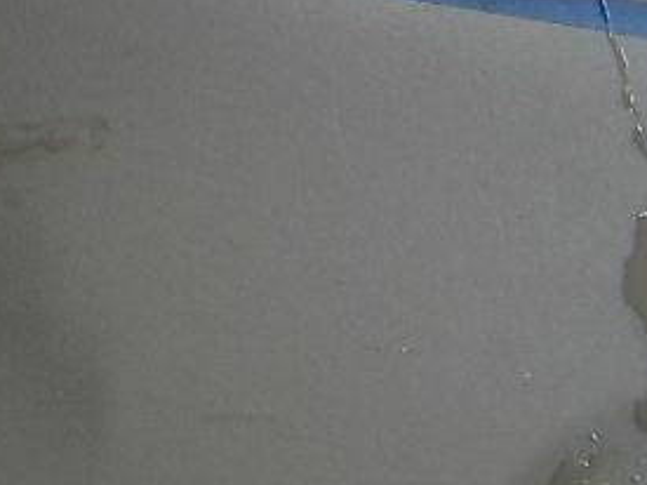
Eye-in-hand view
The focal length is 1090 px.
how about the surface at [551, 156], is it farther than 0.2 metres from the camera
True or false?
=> true
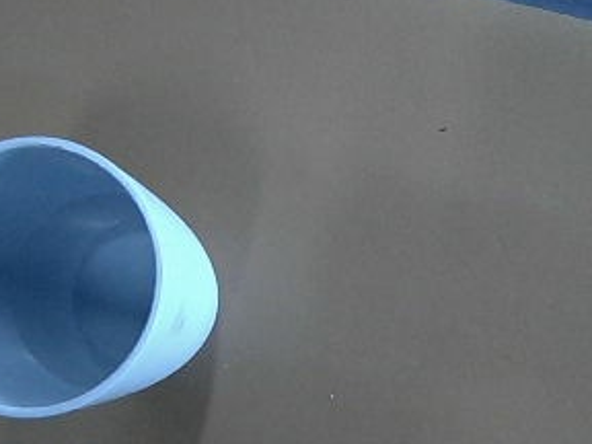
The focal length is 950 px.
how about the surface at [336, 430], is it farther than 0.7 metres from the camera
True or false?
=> false
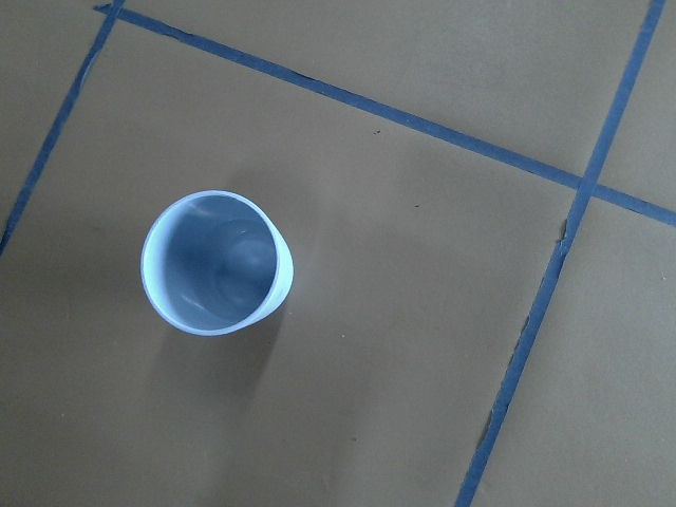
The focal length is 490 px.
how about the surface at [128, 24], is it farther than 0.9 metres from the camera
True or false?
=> false
